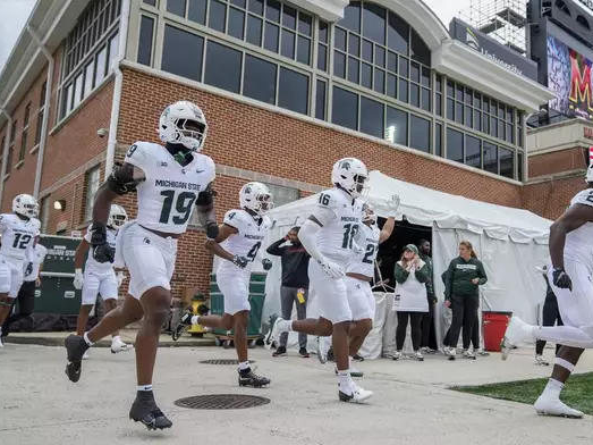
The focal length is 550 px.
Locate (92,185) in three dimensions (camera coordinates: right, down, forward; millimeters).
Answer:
(-4698, -849, 12885)

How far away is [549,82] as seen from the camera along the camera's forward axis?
117 ft

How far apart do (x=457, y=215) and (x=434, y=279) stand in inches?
52.8

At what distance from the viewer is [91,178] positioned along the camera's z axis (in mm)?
12966

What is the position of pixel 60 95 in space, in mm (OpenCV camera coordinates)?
(-7043, -3780, 16752)

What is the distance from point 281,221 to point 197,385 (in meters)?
5.75

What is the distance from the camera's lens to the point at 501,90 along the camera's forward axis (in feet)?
65.4

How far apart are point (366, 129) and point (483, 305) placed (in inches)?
281

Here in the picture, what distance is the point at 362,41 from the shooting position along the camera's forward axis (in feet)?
54.3

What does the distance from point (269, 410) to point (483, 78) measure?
1788 centimetres

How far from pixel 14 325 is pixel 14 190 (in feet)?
41.3

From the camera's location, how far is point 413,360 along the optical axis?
27.9 ft

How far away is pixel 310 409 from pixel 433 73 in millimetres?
16040

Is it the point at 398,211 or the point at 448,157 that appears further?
the point at 448,157

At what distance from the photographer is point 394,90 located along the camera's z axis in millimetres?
17192

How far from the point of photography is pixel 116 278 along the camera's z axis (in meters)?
8.09

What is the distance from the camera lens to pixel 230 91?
1356 centimetres

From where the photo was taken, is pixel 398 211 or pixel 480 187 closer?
pixel 398 211

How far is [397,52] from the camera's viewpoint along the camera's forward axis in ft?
57.1

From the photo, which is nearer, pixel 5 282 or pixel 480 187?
pixel 5 282

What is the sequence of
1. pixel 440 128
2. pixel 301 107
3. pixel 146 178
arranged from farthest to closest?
pixel 440 128
pixel 301 107
pixel 146 178

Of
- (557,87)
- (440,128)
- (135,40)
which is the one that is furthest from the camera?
(557,87)

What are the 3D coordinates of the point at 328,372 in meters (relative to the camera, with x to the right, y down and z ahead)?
(0.38, 1.80, 6.57)
